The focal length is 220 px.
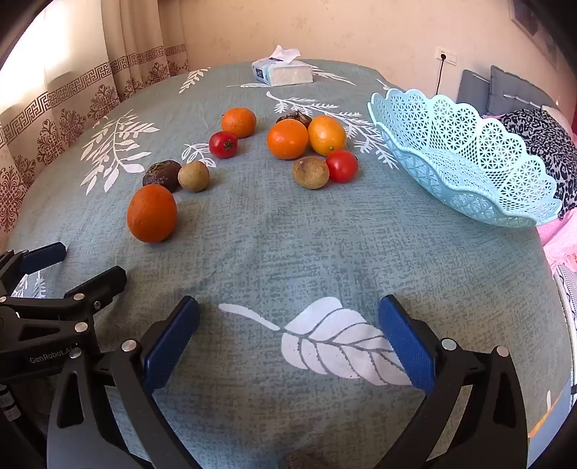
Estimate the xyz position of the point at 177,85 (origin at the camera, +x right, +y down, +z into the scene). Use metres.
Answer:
(-0.289, -0.403, 0.438)

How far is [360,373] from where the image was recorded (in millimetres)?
84

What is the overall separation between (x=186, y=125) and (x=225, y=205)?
0.206 m

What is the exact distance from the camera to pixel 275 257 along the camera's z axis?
12.7 centimetres

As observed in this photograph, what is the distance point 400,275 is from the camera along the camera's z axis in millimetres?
115

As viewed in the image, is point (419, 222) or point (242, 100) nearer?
point (419, 222)

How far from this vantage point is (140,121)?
31.2 cm

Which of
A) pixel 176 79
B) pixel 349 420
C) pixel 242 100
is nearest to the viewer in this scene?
pixel 349 420

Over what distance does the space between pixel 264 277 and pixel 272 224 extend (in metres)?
0.038

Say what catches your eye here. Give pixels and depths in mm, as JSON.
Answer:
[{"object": "cloth-covered worktop", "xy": [271, 253], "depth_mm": 129}, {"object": "empty blue basket", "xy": [465, 162], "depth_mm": 183}, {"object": "large orange", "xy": [152, 213], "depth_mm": 119}]

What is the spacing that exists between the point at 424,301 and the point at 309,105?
29.4 cm

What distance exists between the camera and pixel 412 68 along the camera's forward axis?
2.849ft

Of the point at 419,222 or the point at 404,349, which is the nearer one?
the point at 404,349

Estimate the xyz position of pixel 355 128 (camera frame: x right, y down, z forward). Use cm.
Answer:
(8.5, -13.2, 23.7)

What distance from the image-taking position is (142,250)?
0.133 metres

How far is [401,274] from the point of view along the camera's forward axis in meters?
0.115

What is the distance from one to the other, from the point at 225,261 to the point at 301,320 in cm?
5.6

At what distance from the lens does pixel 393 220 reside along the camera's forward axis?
14.0 cm
